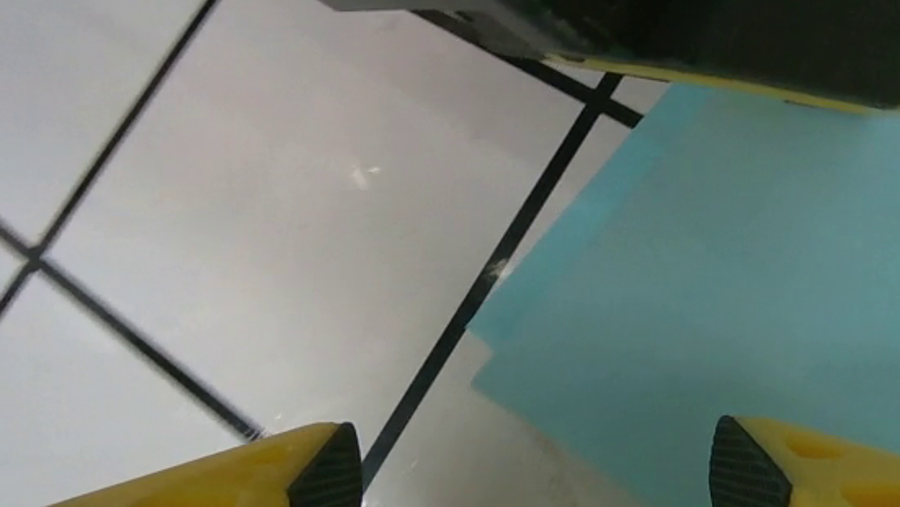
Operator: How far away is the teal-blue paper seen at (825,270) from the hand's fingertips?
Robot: 7.0 cm.
